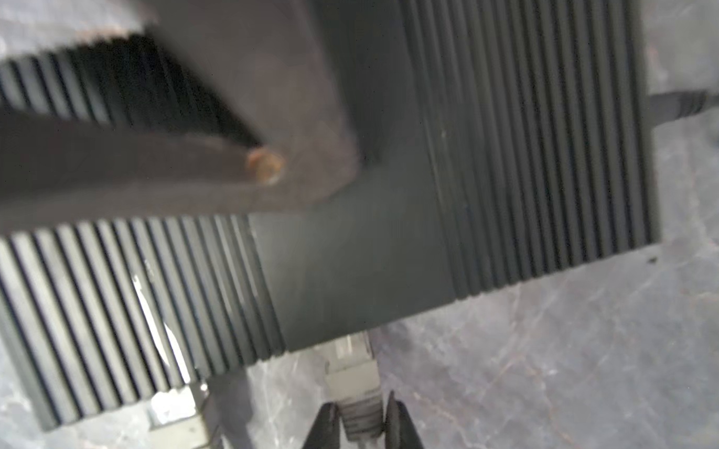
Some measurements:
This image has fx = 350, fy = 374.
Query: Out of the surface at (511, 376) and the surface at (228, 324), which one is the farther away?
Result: the surface at (511, 376)
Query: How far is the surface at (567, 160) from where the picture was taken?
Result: 7.6 cm
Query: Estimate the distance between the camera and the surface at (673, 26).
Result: 10.3 cm
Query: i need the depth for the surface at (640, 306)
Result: 11.6 cm
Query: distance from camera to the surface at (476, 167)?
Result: 7.4 cm
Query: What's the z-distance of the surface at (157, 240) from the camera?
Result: 6.8 cm
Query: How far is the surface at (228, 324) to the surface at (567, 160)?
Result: 7.8 cm
